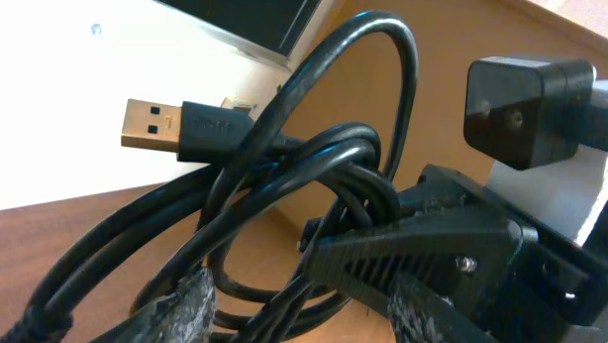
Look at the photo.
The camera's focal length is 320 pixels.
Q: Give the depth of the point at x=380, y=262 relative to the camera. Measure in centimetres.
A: Depth: 12.9 cm.
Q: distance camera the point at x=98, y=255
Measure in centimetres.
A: Estimated at 9.5 cm.
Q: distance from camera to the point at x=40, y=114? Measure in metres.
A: 0.480 m.
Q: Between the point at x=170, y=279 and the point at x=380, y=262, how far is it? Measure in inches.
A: Looks like 3.1 in.
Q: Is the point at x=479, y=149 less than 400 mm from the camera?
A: yes
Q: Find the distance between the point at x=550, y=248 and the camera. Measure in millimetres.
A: That's 128 mm.
